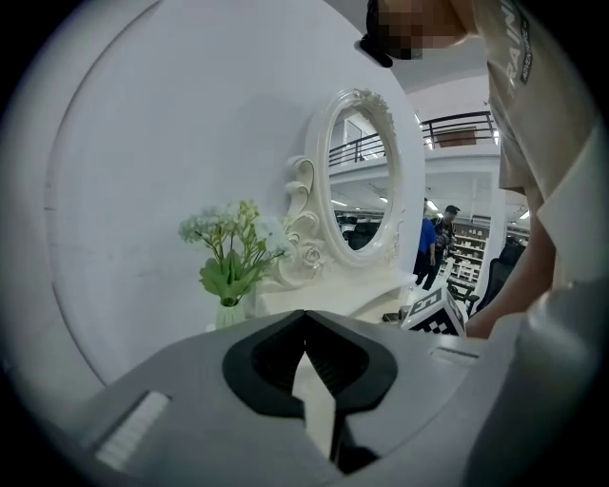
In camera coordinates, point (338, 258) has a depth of 17.0 inches.
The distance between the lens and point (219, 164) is 10.8 inches.
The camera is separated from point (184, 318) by 10.8 inches.
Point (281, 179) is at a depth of 14.0 inches.
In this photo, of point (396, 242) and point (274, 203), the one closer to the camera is point (274, 203).
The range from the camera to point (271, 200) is 13.9 inches.
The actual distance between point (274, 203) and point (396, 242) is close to 25.0 inches.
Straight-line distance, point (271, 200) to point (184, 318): 15.0 inches.
